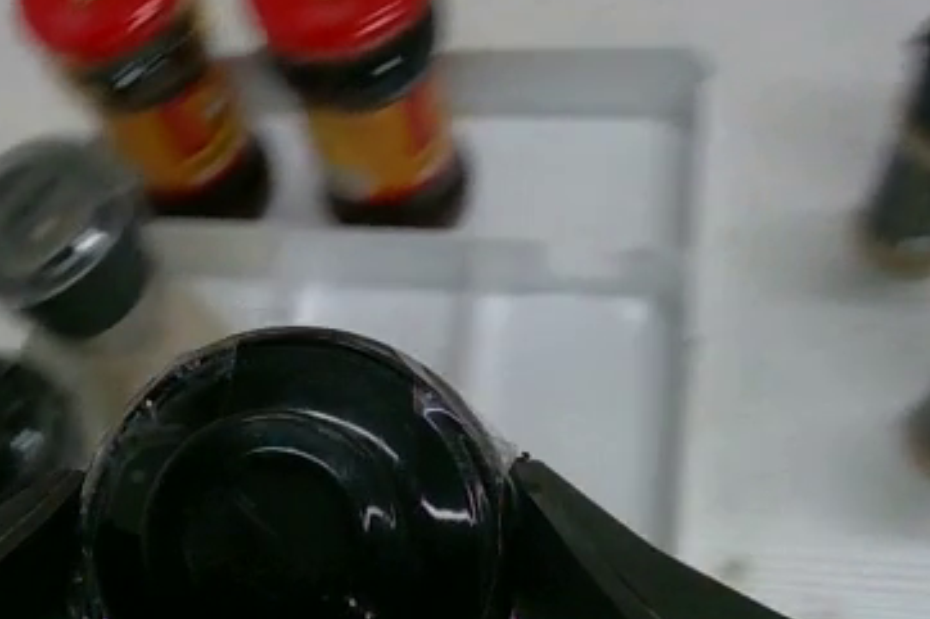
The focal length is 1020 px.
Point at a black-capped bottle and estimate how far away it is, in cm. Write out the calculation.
Pixel: (291, 581)
Edges: (83, 552), (507, 552)
Apparent size = 507 - 83 = 424 px
Real size ≈ 5.3 cm
Depth = focal length * real size / apparent size = 1020 * 5.3 / 424 = 12.8 cm
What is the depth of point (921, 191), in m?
0.344
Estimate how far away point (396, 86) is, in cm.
34.6
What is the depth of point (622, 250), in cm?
41.5
